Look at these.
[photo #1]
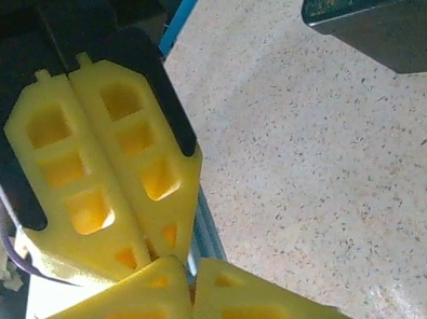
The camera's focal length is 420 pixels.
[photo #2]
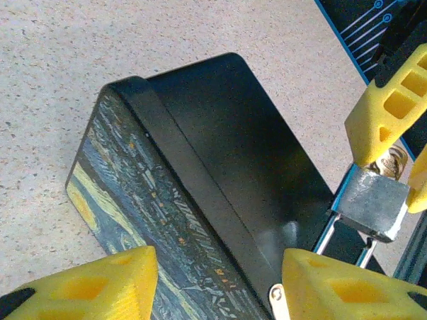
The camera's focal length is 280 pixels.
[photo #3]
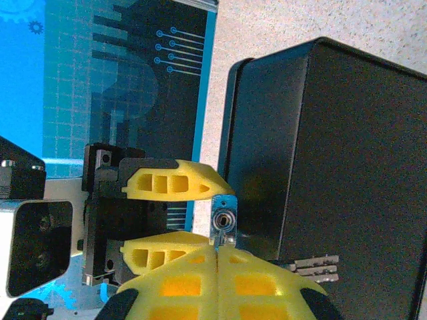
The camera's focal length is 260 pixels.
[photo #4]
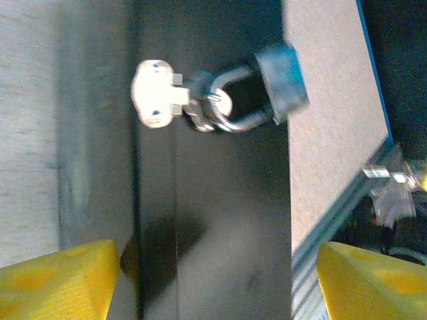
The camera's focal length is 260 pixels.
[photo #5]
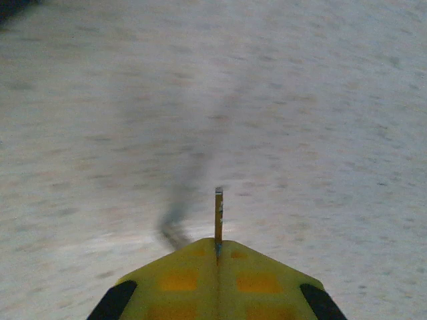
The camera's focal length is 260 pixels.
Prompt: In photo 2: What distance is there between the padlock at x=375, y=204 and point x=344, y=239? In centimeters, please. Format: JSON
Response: {"answer_cm": 4}

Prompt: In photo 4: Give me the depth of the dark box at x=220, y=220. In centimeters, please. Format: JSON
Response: {"answer_cm": 12}

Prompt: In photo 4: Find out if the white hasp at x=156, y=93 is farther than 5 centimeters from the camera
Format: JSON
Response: {"answer": true}

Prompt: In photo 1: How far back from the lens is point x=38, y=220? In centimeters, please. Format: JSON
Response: {"answer_cm": 10}

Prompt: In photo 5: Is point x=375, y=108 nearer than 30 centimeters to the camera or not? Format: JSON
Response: {"answer": true}

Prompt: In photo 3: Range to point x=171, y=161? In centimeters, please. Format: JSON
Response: {"answer_cm": 16}

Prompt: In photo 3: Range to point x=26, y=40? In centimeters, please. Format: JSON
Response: {"answer_cm": 62}

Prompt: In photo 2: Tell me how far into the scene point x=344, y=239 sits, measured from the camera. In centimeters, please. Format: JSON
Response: {"answer_cm": 15}

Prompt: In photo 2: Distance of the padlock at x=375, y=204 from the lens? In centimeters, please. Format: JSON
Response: {"answer_cm": 12}

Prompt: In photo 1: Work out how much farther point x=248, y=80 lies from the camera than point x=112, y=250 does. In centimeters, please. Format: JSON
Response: {"answer_cm": 35}

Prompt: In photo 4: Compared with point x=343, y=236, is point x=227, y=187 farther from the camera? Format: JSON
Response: {"answer": false}

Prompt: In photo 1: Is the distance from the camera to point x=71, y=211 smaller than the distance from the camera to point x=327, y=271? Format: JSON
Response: {"answer": true}

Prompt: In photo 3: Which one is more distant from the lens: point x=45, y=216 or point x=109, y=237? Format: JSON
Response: {"answer": "point x=109, y=237"}

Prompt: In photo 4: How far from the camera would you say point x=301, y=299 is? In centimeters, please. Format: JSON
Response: {"answer_cm": 42}

